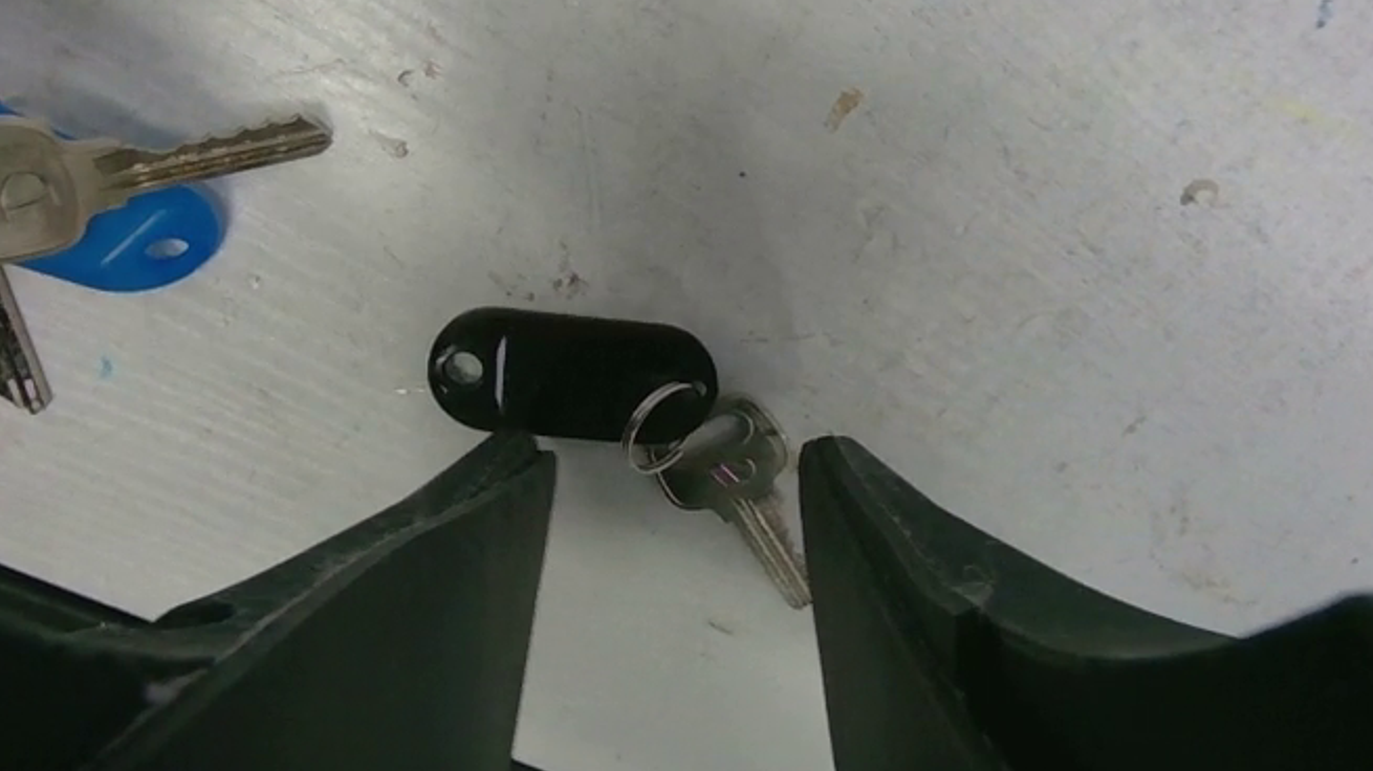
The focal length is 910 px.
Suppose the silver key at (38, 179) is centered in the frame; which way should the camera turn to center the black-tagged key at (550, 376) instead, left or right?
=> right
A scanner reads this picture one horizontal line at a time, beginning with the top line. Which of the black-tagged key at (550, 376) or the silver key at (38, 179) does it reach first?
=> the silver key
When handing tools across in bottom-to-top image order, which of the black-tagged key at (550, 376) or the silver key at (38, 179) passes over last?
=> the silver key
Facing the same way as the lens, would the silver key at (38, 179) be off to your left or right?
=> left
